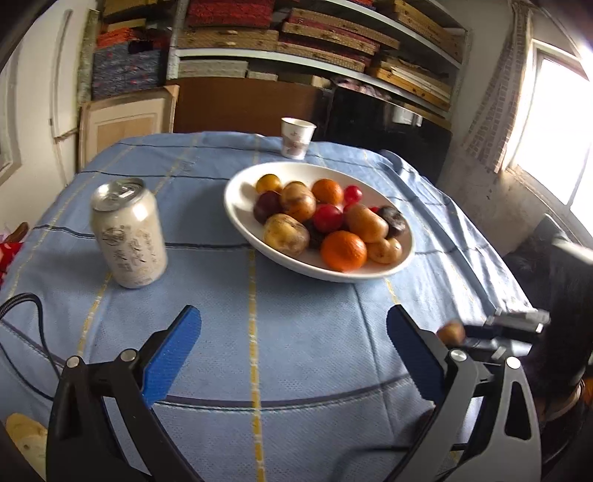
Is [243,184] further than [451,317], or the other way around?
[243,184]

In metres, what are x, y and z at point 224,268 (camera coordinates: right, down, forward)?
(-0.070, 0.025, 0.226)

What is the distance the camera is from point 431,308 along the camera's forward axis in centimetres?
23.8

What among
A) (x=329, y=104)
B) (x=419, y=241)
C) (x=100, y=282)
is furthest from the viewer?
(x=329, y=104)

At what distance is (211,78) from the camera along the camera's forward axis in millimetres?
946

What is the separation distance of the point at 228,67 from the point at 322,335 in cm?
137.4

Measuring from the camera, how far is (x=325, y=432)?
0.125 meters

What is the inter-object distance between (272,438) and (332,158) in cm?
57.2

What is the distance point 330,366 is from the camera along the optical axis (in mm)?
170

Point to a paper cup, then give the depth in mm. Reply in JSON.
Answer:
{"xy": [297, 138], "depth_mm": 459}

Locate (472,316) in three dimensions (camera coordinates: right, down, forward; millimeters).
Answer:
(251, 101, 235)

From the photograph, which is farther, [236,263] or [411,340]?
[236,263]

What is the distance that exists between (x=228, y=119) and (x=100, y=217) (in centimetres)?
121.2

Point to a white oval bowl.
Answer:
[241, 208]

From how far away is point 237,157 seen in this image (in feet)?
1.468

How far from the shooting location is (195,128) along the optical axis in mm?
1085

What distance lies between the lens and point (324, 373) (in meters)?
0.165

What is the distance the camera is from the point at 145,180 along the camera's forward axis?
1.062 ft

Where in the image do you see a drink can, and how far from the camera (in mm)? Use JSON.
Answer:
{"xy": [129, 234], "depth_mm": 144}

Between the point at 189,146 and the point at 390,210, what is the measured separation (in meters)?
0.454

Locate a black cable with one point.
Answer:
[21,298]
